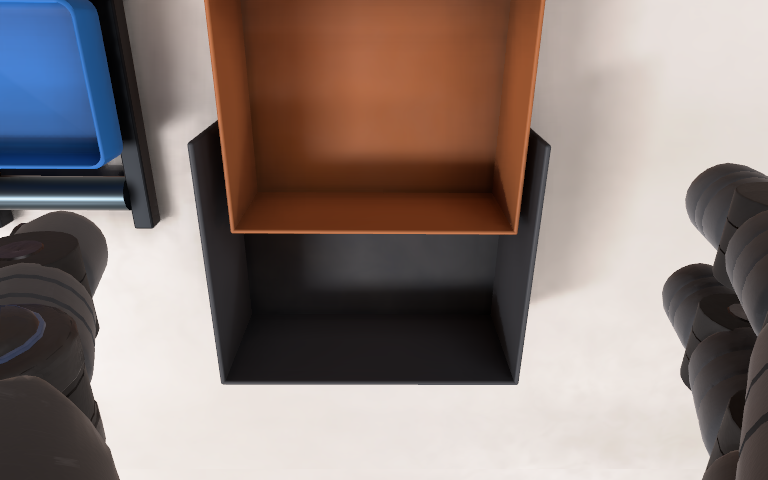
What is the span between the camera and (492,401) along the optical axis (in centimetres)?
54.9

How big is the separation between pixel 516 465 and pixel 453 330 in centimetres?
21.3

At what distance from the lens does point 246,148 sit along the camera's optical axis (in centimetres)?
40.5

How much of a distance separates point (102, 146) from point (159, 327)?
200 mm

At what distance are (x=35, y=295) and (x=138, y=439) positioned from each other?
1.754 ft

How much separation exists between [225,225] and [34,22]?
186 mm

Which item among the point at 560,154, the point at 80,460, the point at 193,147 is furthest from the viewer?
the point at 560,154

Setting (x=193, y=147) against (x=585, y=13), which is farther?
(x=585, y=13)

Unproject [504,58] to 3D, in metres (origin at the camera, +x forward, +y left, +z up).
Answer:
(0.403, -0.089, 0.135)

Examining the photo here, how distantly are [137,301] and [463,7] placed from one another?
0.38 m

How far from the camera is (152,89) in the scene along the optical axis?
42.0 centimetres

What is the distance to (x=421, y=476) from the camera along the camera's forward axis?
591 millimetres

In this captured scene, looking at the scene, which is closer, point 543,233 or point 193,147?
point 193,147

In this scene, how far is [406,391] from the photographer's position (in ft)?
1.78

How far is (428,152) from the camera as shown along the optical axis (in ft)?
1.42

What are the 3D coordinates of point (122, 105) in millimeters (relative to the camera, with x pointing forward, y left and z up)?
(407, 196, 101)

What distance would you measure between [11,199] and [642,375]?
1.916 feet

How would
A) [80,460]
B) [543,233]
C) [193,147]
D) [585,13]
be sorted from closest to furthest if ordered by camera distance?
[80,460] → [193,147] → [585,13] → [543,233]

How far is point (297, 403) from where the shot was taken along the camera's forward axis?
548mm

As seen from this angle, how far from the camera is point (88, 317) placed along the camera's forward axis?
11.4 centimetres

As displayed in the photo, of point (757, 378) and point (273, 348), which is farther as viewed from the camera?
point (273, 348)

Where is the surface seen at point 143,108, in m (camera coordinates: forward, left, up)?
(0.426, 0.189, 0.103)

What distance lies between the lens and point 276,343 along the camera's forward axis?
18.01 inches
